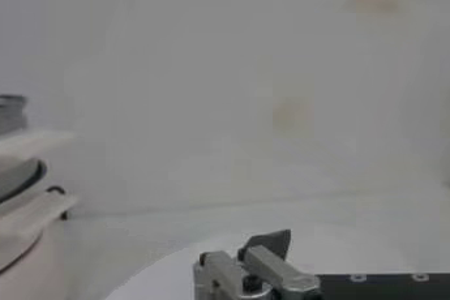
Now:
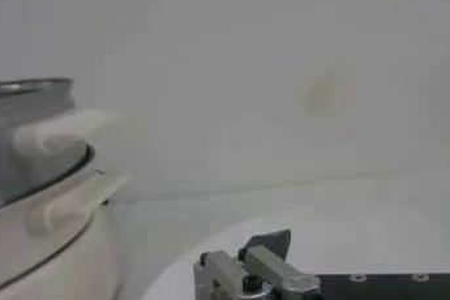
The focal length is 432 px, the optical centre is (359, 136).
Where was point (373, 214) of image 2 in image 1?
[331, 236]
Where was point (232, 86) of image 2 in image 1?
[197, 104]
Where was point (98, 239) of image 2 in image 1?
[44, 259]
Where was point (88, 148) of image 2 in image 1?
[39, 166]
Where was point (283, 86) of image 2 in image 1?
[248, 106]
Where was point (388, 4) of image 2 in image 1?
[354, 29]
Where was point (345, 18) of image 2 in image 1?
[311, 41]
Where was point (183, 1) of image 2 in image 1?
[149, 19]
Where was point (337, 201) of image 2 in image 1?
[297, 222]
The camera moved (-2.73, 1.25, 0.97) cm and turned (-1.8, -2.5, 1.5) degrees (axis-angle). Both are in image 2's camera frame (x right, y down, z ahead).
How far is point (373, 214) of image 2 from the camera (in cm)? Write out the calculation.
Match in image 1: (331, 236)
Lens distortion: small
Corrected for the turn = (331, 236) rotated by (1.8, 2.5, -1.5) degrees = (352, 222)
Parallax in x = 352 - 373 = -21 px
Pixels from centre = 352 - 359 = -7 px
Depth = (focal length * move right - pixels from centre * move ahead) / parallax = (432 * (-2.73) - (-7) * 0.97) / (-21) = (-1179.36 - (-6.79)) / (-21) = -1172.57 / (-21) = 55.8 cm
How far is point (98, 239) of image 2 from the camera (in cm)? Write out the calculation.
Match in image 1: (44, 259)
Lens distortion: too large to triangulate
Depth ≈ 41.6 cm
